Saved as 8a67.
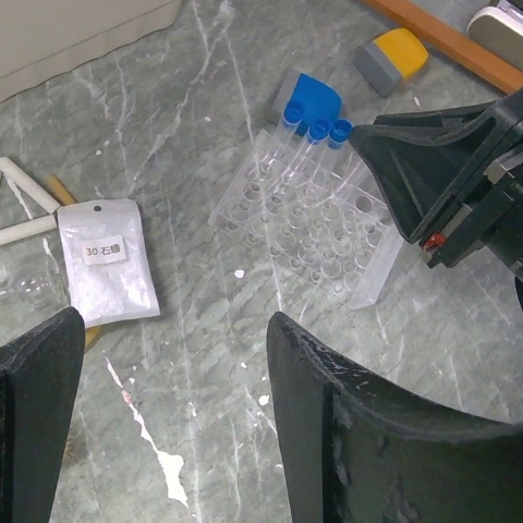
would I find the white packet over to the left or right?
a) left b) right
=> a
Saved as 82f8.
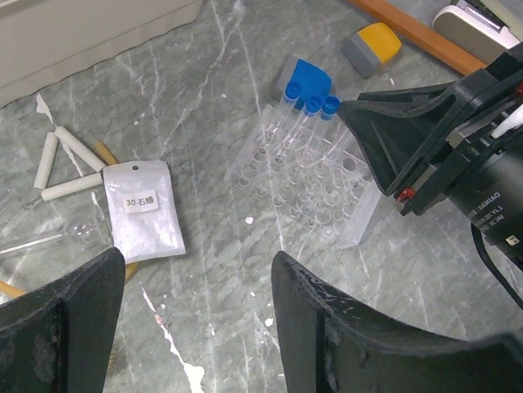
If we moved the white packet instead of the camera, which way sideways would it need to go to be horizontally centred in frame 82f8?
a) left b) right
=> b
